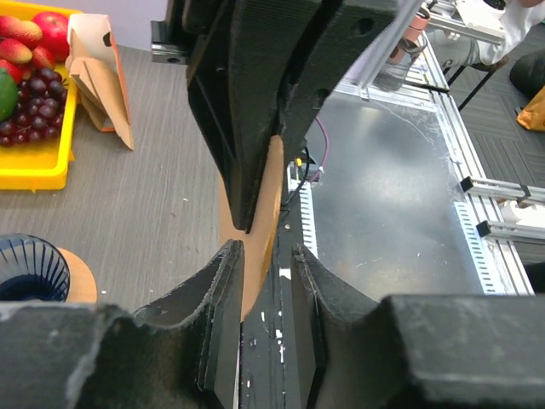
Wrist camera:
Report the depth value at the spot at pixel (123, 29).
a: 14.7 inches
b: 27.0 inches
b
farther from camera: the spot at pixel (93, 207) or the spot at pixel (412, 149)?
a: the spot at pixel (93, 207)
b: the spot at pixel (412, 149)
b
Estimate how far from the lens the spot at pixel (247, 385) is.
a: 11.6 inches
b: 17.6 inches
b
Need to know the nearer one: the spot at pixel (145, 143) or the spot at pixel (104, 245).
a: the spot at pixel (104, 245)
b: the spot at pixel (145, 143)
a
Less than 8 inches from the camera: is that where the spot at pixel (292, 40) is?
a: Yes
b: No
a
